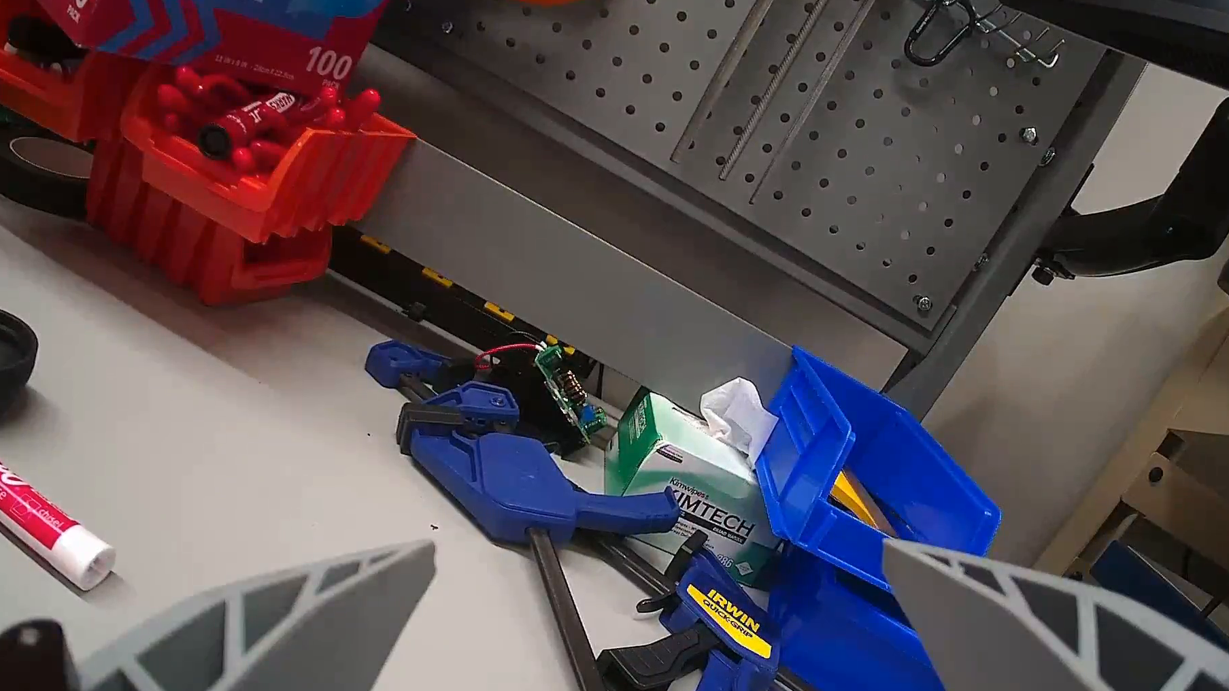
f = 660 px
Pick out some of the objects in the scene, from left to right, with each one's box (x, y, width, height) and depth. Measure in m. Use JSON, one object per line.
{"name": "red plastic bin", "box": [87, 138, 245, 167], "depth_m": 0.407}
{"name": "red plastic bin", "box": [121, 66, 295, 177], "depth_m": 0.372}
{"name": "red dry erase marker", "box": [198, 91, 104, 69], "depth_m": 0.309}
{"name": "green white tissue box", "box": [606, 389, 173, 198], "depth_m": 0.434}
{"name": "blue plastic bin", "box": [756, 348, 245, 244], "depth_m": 0.366}

